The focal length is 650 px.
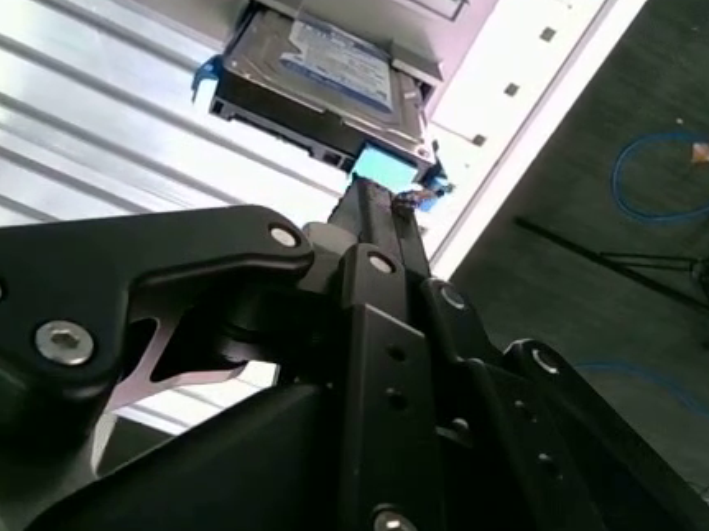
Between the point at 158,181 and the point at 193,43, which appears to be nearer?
the point at 193,43

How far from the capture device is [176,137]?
44.9cm

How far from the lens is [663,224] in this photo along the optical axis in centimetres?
143.5

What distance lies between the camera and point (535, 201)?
4.616 ft

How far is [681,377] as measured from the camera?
1.661m

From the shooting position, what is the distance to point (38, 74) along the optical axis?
0.425 meters

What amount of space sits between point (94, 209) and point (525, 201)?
1086mm

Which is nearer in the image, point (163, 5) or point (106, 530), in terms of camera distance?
point (106, 530)

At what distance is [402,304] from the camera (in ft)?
0.377

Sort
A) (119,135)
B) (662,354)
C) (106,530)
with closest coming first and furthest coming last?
1. (106,530)
2. (119,135)
3. (662,354)

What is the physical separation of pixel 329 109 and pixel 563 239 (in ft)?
4.012

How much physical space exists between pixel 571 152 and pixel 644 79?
0.611 ft

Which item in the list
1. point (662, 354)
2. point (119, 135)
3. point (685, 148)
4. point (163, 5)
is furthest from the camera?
point (662, 354)

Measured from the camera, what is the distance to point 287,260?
10.9 cm

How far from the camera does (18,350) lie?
68mm

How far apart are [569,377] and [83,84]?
407mm

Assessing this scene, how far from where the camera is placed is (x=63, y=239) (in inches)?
3.40

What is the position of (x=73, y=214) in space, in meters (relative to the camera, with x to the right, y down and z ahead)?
(-0.214, -0.039, 0.483)

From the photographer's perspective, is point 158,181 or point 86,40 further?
point 158,181

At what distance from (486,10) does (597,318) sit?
131.0 cm

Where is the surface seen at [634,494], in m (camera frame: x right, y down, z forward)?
(0.042, 0.034, 0.099)

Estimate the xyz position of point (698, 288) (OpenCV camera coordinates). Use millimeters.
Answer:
(750, 50, 1451)

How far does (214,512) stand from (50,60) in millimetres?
432
